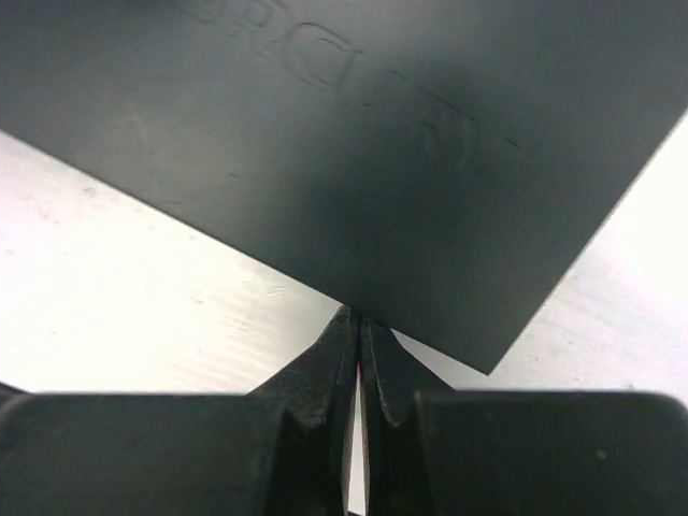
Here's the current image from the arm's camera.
How far does the camera sit from the spot at column 452, row 228, in cm?

11.4cm

Depth estimate for the switch at pixel column 344, row 140, please. In cm, please.

11.0cm

what's the real distance the spot at column 347, row 253 to the switch at pixel column 344, row 140
In cm, please.

2.8cm

At what distance from the camera does the spot at column 625, row 269 appear, in cm?

14.0cm

Now find how far the spot at column 578, row 160 is from the spot at column 88, row 298. In cm, please.

15.1cm

